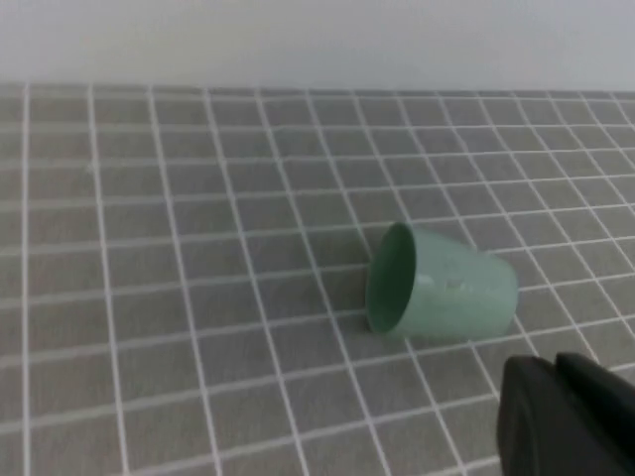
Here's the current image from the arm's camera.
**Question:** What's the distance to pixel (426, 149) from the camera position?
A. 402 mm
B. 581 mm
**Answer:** B

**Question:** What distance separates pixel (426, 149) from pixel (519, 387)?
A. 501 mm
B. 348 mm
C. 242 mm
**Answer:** A

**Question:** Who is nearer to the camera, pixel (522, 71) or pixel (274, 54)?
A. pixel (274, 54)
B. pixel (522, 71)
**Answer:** A

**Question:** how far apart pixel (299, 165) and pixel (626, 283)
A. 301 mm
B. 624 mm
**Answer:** A

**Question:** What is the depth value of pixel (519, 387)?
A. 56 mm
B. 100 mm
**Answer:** B

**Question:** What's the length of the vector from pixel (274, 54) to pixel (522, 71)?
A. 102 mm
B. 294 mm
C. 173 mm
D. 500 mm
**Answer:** B

